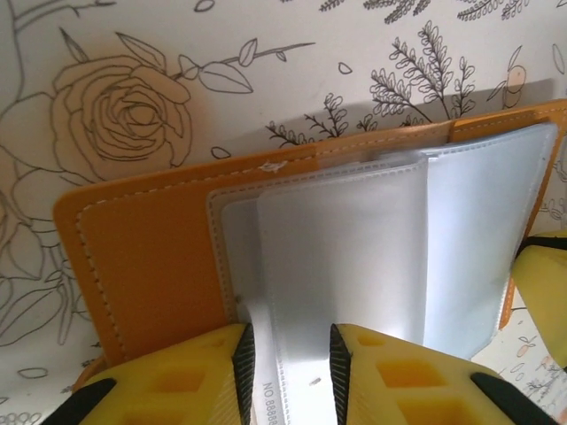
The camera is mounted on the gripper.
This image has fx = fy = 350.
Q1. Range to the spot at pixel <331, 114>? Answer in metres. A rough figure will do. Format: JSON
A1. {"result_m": 0.09}

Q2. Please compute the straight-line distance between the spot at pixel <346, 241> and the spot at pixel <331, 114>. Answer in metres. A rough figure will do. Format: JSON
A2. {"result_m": 0.03}

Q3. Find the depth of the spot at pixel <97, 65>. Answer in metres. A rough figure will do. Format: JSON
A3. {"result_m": 0.06}

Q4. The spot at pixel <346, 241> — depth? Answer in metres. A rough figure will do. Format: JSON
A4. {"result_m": 0.09}

